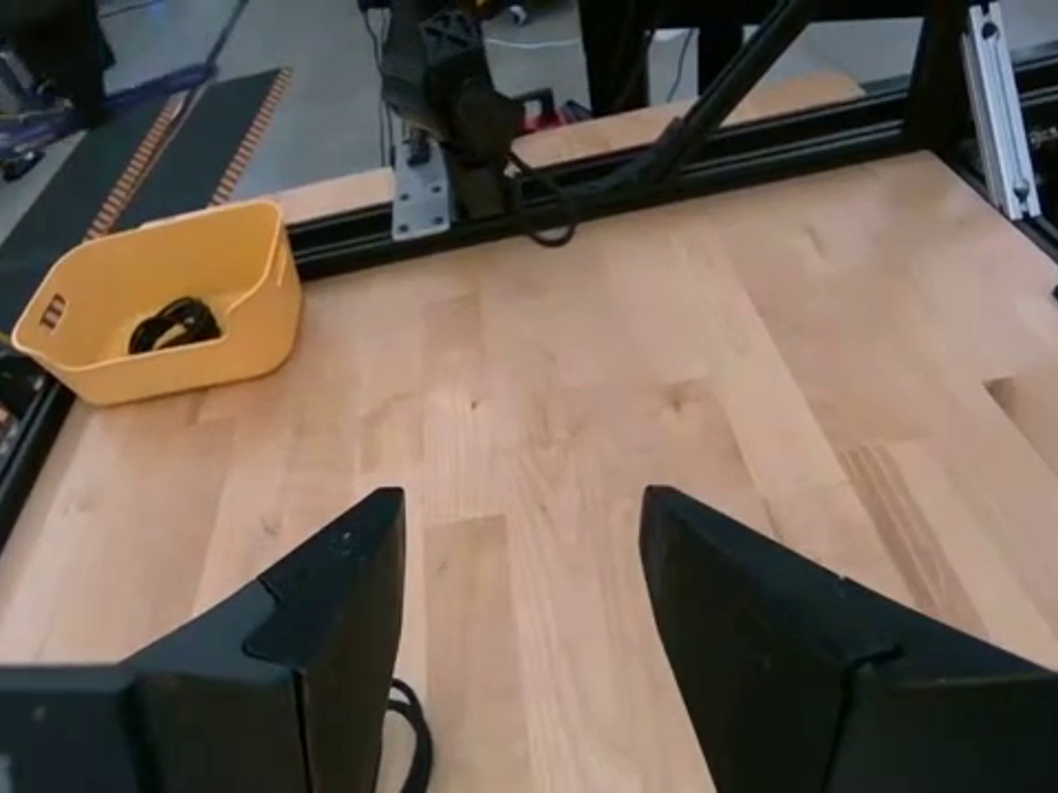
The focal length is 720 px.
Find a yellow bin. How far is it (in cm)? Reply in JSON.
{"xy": [210, 254], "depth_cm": 60.5}
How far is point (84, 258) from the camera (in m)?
0.595
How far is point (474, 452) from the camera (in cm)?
45.3
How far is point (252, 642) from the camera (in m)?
0.061
